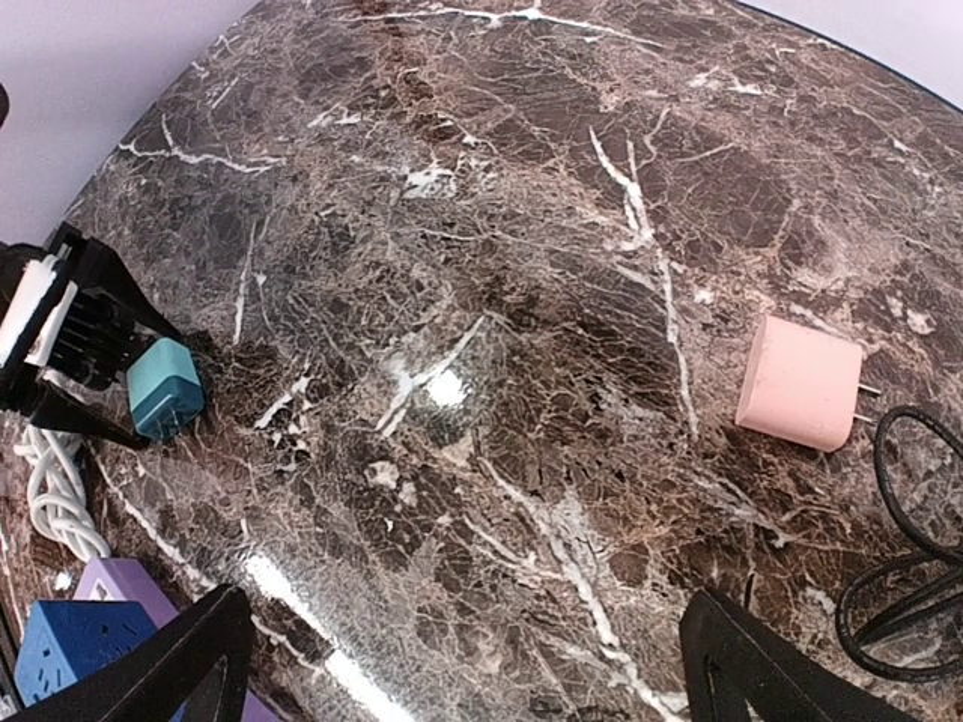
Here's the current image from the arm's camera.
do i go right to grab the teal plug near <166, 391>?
nope
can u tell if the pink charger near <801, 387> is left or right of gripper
right
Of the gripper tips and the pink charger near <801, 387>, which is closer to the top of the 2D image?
the pink charger near <801, 387>
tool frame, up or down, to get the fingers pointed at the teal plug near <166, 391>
down
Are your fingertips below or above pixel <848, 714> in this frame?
above
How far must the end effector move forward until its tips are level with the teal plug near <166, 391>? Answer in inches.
approx. 6.0 in
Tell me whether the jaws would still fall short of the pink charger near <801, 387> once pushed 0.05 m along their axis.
yep
